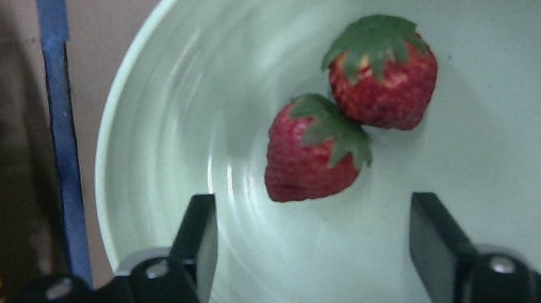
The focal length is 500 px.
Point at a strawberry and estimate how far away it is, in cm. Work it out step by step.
Pixel: (318, 149)
Edge pixels: (306, 94), (322, 196)
Size in pixels = √((322 - 306)² + (196 - 94)²) = 103 px
Real size ≈ 3.1 cm
Distance from the camera = focal length · real size / size in pixels = 500 · 3.1 / 103 = 15.0 cm
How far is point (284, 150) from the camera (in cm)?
14.5
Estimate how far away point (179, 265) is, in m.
0.105
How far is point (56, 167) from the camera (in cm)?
18.0
